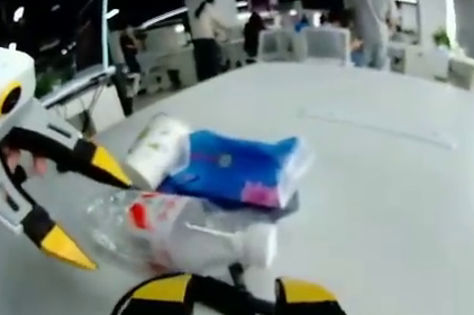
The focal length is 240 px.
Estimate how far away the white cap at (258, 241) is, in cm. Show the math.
True size: about 3.0 cm
Edge pixels: (258, 223), (258, 266)
Size in pixels = 266 - 223 = 43 px
Distance from the camera = focal length * true size / size in pixels = 240 * 3.0 / 43 = 16.7 cm
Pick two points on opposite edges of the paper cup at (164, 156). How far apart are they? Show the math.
True size: about 6.1 cm
Edge pixels: (138, 137), (180, 168)
Size in pixels = sqrt((180 - 138)^2 + (168 - 137)^2) = 52 px
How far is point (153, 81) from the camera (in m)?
4.210
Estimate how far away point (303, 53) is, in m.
1.991
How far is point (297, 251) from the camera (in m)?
0.184
